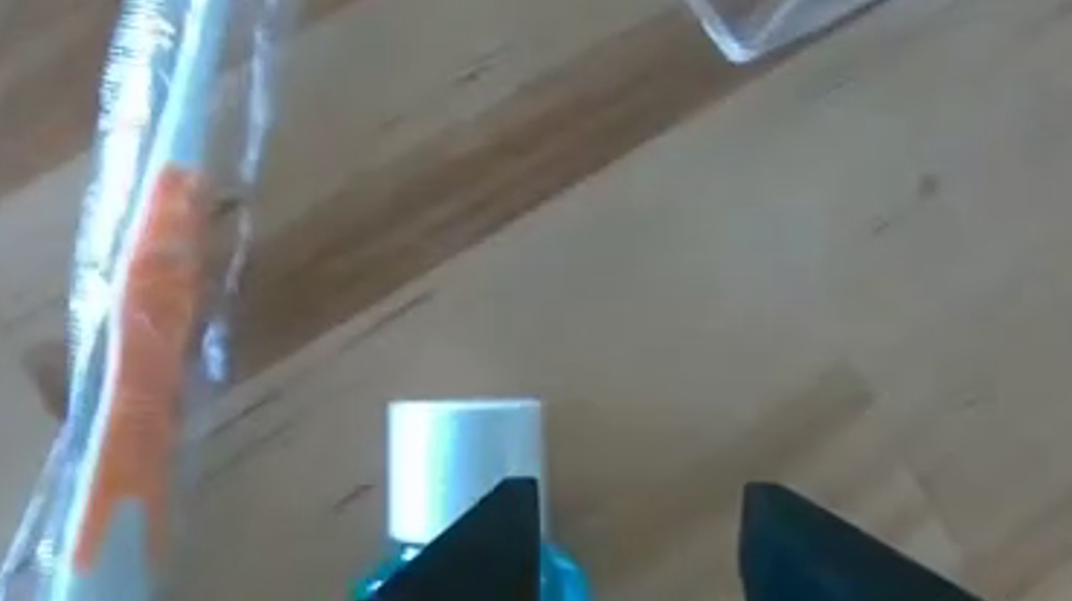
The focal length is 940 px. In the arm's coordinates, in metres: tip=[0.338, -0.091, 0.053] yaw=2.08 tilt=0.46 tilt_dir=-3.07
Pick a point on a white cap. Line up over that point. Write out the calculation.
White cap: pixel (463, 463)
Where the gripper would land: (561, 504)
Gap right in the picture: about -0.014 m
Gap up in the picture: about 0.007 m
Picture right, in the arm's axes = (cos(yaw), sin(yaw)) = (cos(2.08), sin(2.08)) = (-0.487, 0.873)
Picture up, in the arm's axes = (-sin(yaw), cos(yaw)) = (-0.873, -0.487)
Move = gap right * picture right + gap up * picture up = -0.014 * (-0.487, 0.873) + 0.007 * (-0.873, -0.487) = (0.001, -0.016) m
New position = tip + move = (0.338, -0.091) + (0.001, -0.016) = (0.339, -0.107) m
Length of the move = sqrt(0.001^2 + (-0.016)^2) = 0.016 m
Lined up before the move (within 0.02 m)? 0.016 < 0.02, so yes
